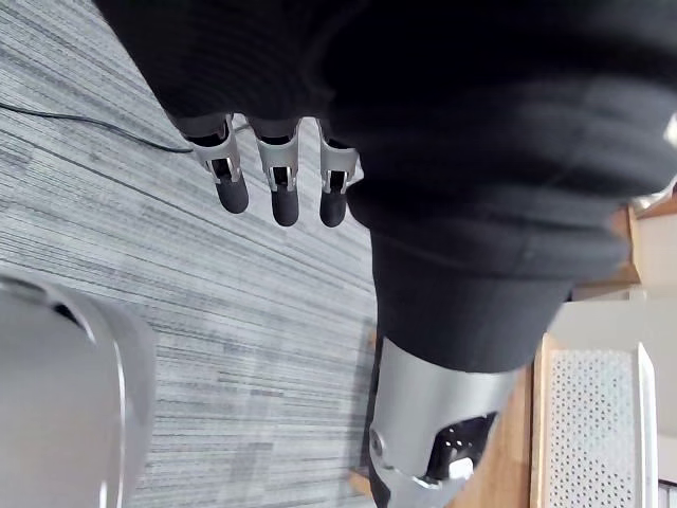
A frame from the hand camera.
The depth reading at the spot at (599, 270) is 7 cm.
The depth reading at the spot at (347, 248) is 84 cm.
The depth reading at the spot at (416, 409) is 7 cm.
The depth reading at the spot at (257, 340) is 65 cm.
